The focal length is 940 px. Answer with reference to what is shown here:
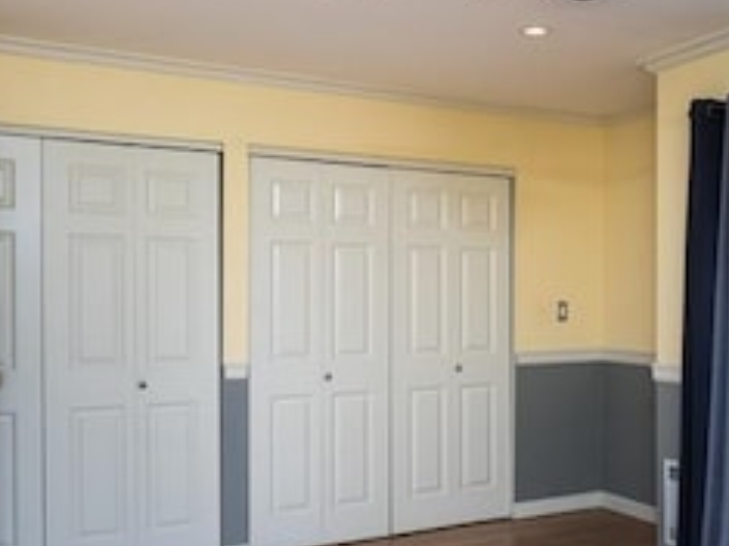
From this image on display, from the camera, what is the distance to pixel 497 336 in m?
5.71

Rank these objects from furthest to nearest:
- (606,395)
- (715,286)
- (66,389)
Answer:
(606,395)
(66,389)
(715,286)

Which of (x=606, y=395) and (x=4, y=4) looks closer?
(x=4, y=4)

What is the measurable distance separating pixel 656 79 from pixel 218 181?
2.33 m

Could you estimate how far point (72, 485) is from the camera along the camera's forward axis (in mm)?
4792

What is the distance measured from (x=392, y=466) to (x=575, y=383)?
53.4 inches

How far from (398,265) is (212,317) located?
3.55 ft

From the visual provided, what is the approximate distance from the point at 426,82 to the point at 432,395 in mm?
1787

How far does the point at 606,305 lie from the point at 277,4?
3040 mm

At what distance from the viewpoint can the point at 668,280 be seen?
4.36m

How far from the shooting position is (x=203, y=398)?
5037mm

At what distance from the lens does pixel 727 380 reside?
12.1ft

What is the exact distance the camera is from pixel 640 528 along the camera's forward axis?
5333mm

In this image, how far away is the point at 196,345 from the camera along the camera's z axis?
504cm

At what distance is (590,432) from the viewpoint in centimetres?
592

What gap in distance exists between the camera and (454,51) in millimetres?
4545

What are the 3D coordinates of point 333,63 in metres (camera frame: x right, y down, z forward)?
(-0.11, -1.03, 4.91)

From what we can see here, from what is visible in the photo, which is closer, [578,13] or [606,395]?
[578,13]

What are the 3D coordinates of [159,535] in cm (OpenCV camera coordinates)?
(-98, 133, 492)

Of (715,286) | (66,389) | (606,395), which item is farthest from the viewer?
(606,395)

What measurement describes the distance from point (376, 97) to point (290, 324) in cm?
136

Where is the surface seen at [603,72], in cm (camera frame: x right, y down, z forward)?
(126, -105, 484)

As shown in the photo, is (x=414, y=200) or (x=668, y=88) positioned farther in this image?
(x=414, y=200)
